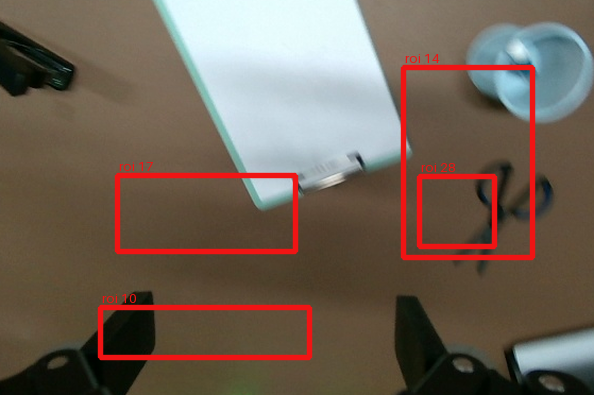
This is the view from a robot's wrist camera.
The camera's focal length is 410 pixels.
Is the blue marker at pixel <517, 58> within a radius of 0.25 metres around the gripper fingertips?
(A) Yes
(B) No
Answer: B
